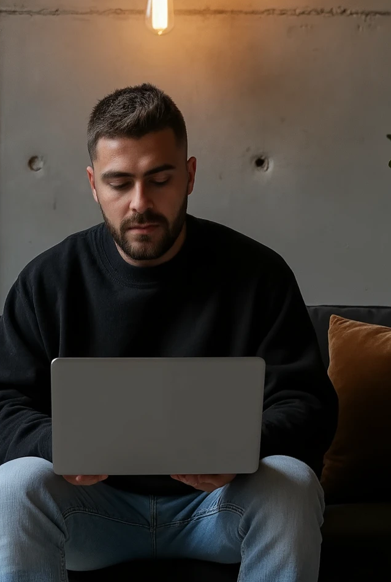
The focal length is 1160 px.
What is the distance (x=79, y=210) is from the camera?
3404 mm

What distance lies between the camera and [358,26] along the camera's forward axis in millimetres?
3419

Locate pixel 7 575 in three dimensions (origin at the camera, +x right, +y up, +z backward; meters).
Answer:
(-0.30, -0.46, -1.87)

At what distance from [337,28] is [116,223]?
153 centimetres

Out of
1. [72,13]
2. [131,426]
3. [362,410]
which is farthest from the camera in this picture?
[72,13]

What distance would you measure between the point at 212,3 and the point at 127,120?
1409 millimetres

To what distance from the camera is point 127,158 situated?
6.90 ft

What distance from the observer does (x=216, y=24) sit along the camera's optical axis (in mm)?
3396

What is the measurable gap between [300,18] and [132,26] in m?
0.50

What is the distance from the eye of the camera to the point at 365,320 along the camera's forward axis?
110 inches

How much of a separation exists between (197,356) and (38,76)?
154 cm

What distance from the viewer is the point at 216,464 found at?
1758 mm

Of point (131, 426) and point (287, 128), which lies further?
point (287, 128)

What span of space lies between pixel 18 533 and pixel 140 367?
40cm

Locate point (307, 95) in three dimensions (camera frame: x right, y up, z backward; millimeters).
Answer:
(332, 580, -3418)

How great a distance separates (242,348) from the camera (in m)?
2.16

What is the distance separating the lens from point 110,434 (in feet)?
5.61

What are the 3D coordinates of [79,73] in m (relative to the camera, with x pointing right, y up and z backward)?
(-0.34, 0.64, -3.38)

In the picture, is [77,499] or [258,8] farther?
[258,8]

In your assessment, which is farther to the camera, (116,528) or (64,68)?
(64,68)

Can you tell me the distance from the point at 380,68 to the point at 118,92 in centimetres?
146

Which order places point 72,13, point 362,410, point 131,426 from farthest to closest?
point 72,13 → point 362,410 → point 131,426

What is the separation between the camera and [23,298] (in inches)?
87.8
